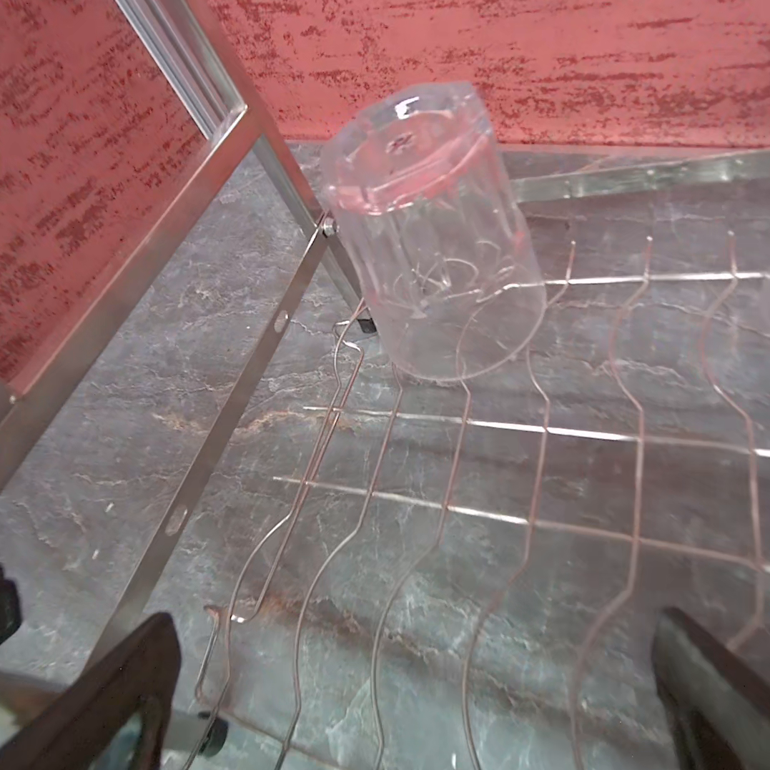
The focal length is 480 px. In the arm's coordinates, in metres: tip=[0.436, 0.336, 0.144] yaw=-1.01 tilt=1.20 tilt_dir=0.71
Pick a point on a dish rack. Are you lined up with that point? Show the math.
Dish rack: at (418, 591)
Going straight down, the gripper lands at: (518, 721)
Error right in the image ~ -0.039 m
Error up in the image ~ 0.048 m
Image right, in the arm's axes = (cos(yaw), sin(yaw)) = (cos(-1.01), sin(-1.01)) = (0.532, -0.847)
Image up, in the arm's axes = (-sin(yaw), cos(yaw)) = (0.847, 0.532)
Move = error right * image right + error up * image up = -0.039 * (0.532, -0.847) + 0.048 * (0.847, 0.532) = (0.020, 0.059) m
Target = tip + move = (0.436, 0.336) + (0.020, 0.059) = (0.456, 0.395) m
Length of the move = sqrt(0.020**2 + 0.059**2) = 0.062 m
Lined up (within 0.02 m)? 0.062 >= 0.02, so no
